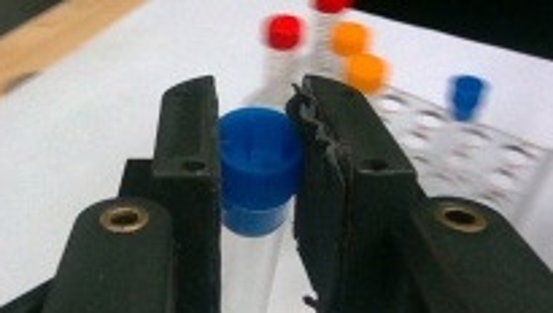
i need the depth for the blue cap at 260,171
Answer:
9.3 centimetres
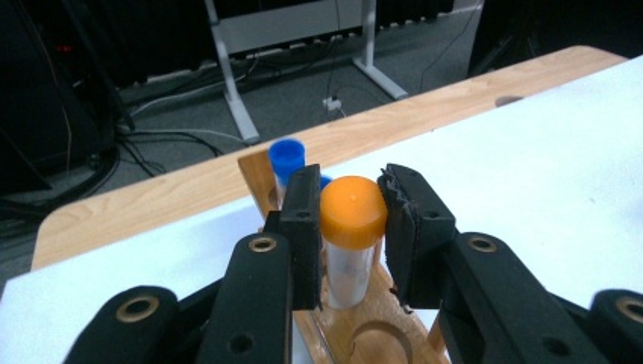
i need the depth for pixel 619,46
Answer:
100.0 centimetres
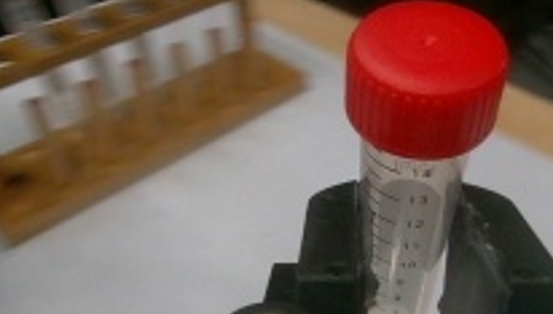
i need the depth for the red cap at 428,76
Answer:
5.8 centimetres
